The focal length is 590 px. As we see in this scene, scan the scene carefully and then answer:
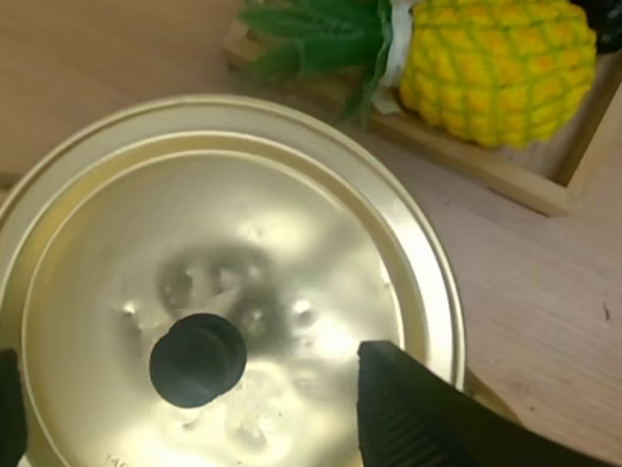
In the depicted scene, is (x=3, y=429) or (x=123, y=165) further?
(x=123, y=165)

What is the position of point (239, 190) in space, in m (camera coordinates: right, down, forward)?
(-0.024, -0.014, 0.199)

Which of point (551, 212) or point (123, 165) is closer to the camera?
point (123, 165)

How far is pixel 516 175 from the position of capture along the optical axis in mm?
246

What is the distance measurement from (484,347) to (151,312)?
0.499 feet

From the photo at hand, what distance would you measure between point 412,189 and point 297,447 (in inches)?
5.00

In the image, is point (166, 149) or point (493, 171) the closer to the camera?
point (166, 149)

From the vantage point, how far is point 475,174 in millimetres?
257

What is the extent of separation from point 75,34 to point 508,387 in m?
0.256

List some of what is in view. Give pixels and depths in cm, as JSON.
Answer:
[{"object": "lid", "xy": [219, 238], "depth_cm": 19.7}, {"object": "knob", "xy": [198, 358], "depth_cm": 17.0}]

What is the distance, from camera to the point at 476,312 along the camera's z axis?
0.270m

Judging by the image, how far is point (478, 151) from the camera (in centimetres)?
24.6

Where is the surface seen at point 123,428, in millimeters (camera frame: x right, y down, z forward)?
(-64, 67, 197)

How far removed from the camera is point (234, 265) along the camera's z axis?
0.642 feet

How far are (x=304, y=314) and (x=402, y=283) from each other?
0.111 feet

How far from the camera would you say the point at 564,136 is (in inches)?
10.19

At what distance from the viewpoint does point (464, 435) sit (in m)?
0.077

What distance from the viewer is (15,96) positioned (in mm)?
269
